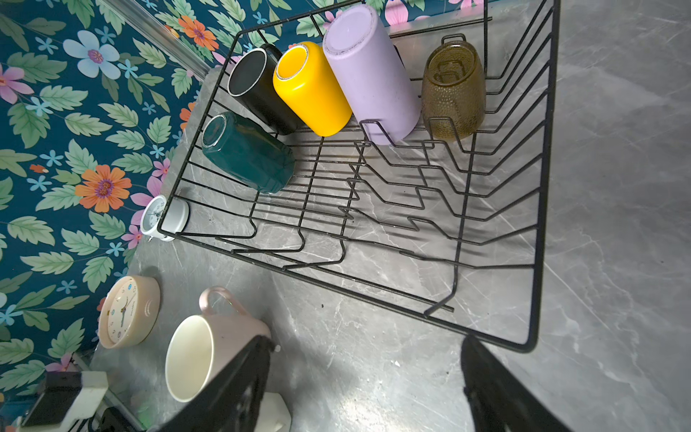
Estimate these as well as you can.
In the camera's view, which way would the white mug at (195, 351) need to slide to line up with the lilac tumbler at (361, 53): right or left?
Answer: Right
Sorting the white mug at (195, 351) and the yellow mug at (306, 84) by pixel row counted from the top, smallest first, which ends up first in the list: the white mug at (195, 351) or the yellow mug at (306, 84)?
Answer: The yellow mug
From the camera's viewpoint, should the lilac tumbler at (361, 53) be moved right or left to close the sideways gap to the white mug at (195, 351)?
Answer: Left
